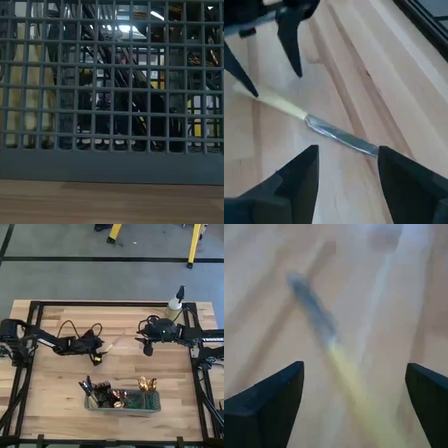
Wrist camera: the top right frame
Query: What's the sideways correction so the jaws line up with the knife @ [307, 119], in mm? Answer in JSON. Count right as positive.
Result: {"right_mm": -38}
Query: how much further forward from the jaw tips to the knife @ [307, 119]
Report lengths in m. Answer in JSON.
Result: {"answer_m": 0.153}
